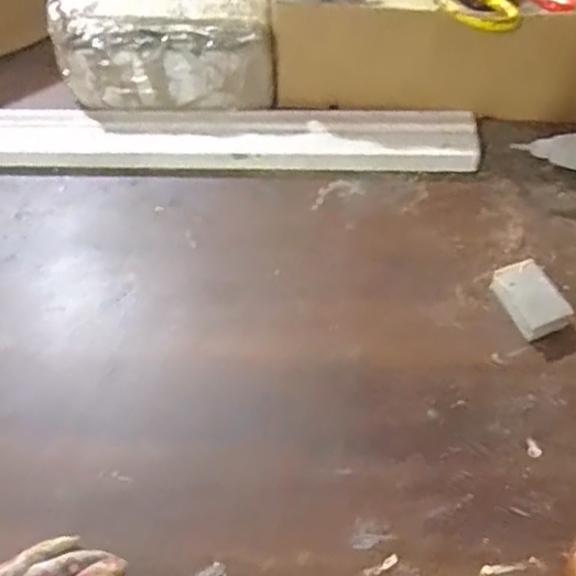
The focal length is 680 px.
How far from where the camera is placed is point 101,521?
1.564ft

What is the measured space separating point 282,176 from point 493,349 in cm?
25.6

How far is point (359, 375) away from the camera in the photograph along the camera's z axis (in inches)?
21.32

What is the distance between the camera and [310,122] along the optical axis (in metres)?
0.675

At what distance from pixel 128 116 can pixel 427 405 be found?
1.369ft

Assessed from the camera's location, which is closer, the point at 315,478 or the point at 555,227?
the point at 315,478

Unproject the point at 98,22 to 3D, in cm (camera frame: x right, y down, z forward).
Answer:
(-17.9, -25.0, 64.7)

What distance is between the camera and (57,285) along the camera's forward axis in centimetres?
60.7

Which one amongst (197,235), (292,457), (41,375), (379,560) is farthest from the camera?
(197,235)

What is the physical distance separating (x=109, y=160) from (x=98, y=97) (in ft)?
0.250

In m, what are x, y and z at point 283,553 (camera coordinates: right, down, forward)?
(-0.003, 0.185, 0.464)

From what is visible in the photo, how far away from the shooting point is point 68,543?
1.326ft

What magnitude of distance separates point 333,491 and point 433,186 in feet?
1.016

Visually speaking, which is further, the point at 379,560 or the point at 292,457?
the point at 292,457

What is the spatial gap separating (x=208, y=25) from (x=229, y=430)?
37.9 cm

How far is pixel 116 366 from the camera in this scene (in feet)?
1.832

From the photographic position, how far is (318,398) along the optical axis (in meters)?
0.531

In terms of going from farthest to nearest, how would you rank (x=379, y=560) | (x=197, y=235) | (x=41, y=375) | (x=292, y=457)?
1. (x=197, y=235)
2. (x=41, y=375)
3. (x=292, y=457)
4. (x=379, y=560)

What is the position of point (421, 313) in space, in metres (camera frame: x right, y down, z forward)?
(0.111, 0.021, 0.570)

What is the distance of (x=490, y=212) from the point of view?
626 millimetres

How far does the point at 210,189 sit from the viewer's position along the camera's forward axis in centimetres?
64.5

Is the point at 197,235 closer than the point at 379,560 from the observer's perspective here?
No

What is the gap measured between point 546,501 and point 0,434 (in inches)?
16.35
